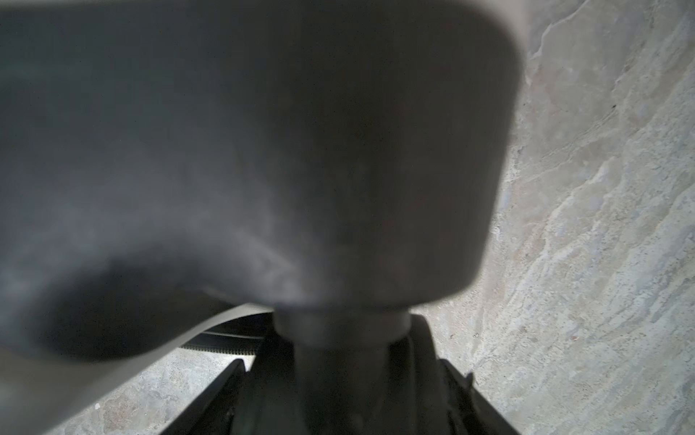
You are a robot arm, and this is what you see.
1. depth of the surface at column 135, row 404
a. 193 mm
b. 301 mm
b
2. Please tell me the depth of the surface at column 470, row 344 as seen from the camera.
a. 53 mm
b. 112 mm
c. 239 mm
d. 509 mm
c
3. How much distance separates the camera from the surface at column 486, row 365?
a. 239 mm
b. 120 mm
a
4. Between the surface at column 446, row 381 and the surface at column 599, row 55, what's closest to the camera?
a. the surface at column 446, row 381
b. the surface at column 599, row 55
a
5. Looking at this photo, what's the depth of the surface at column 491, row 363?
a. 238 mm
b. 170 mm
a
6. From where this photo was taken, how far away is the surface at column 476, row 357?
a. 239 mm
b. 121 mm
a
